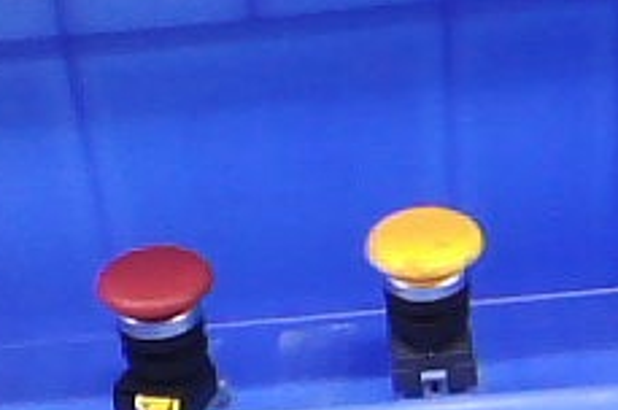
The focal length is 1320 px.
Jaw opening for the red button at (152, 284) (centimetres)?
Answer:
I'd say 3.7cm.
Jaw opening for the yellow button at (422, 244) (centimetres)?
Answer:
I'd say 3.7cm.
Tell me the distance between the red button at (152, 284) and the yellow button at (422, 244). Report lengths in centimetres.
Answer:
About 8.9cm apart.
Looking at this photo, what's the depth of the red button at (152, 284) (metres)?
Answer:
Close to 0.430m.
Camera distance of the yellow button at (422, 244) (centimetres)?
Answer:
Depth: 43.1cm.
